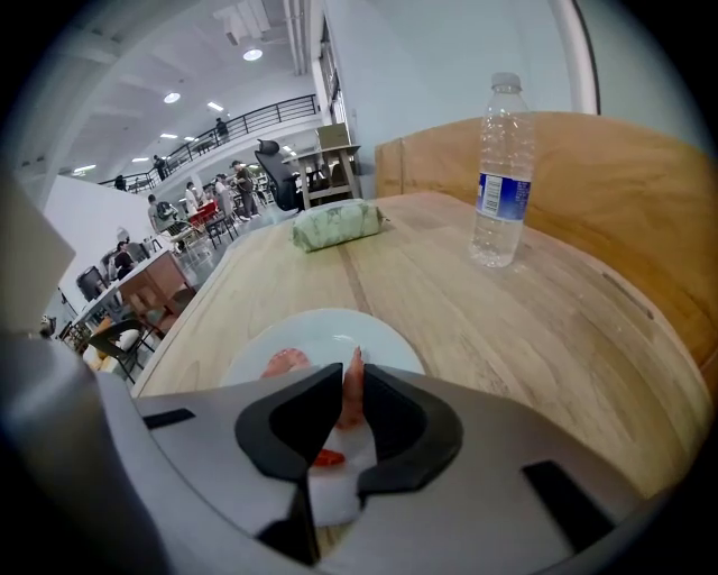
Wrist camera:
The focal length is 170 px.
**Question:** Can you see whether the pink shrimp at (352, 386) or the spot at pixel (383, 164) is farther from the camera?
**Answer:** The spot at pixel (383, 164).

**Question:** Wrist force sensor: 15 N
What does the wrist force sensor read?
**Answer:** The wrist force sensor reads 15 N.

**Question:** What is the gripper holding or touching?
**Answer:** A pinkish-orange shrimp

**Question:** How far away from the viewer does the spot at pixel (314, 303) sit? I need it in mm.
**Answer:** Roughly 192mm.

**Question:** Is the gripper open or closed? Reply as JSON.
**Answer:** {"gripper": "closed"}

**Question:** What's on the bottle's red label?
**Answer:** The label is blue and white, not red.

